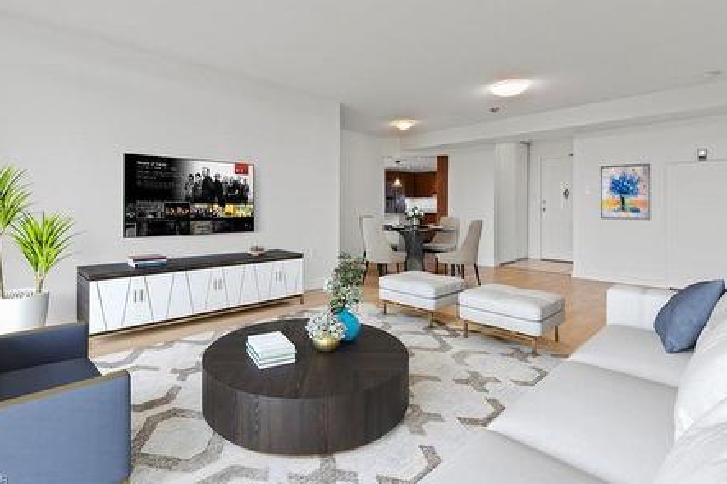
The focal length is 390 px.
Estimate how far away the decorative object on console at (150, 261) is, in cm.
366.3
